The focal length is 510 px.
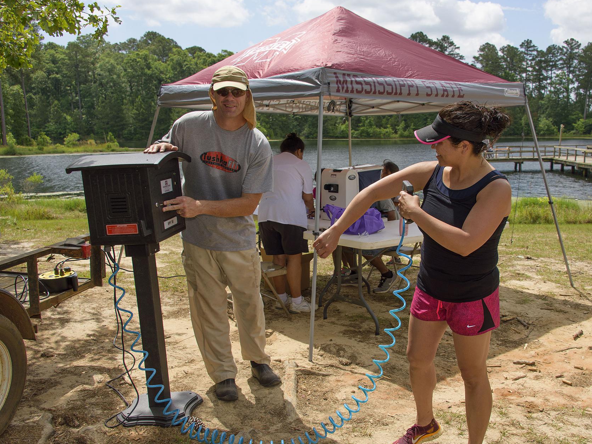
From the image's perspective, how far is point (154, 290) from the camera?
2.83 meters

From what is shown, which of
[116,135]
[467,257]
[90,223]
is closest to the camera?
[467,257]

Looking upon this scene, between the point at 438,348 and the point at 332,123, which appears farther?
the point at 332,123

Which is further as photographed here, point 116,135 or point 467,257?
point 116,135

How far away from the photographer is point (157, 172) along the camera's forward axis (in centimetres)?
265

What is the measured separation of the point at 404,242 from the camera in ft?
16.2

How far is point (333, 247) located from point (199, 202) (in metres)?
0.83

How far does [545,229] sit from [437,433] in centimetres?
997

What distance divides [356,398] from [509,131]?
76268 mm

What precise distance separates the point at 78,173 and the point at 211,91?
32277 millimetres

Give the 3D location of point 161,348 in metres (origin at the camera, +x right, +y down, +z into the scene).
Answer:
(-0.75, 0.71, 2.90)

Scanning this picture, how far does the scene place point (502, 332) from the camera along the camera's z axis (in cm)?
461

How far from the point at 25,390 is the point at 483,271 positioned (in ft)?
9.74

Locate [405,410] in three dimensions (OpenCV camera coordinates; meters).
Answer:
(0.69, 1.20, 3.20)

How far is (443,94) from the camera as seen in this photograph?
482cm

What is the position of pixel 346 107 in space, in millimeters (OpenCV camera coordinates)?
(750, -1689, 7590)

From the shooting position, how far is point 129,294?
5503 mm

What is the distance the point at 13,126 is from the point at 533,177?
59057mm

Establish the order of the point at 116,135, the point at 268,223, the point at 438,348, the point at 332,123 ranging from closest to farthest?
the point at 438,348 → the point at 268,223 → the point at 332,123 → the point at 116,135

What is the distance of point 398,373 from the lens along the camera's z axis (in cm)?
380

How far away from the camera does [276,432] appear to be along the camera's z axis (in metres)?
2.92

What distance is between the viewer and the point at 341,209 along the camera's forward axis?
213 inches

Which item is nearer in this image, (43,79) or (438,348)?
(438,348)
